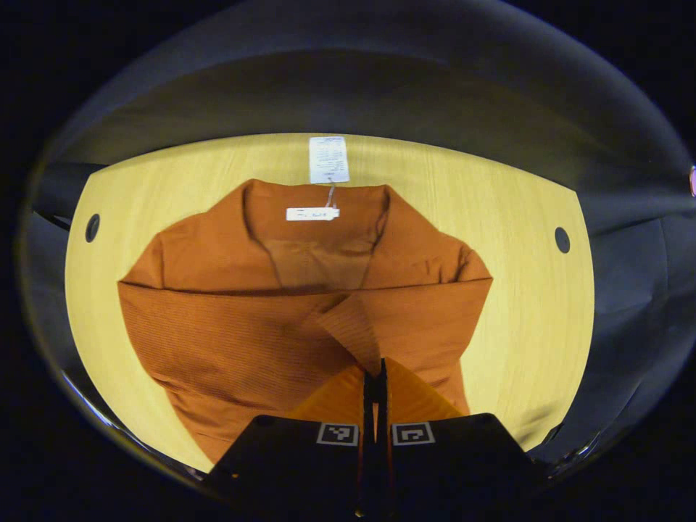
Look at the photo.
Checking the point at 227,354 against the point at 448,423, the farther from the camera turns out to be the point at 227,354.
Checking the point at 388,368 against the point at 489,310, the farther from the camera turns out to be the point at 489,310.
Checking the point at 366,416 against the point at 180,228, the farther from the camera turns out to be the point at 180,228.
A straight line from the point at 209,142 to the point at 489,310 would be 48.0cm long.
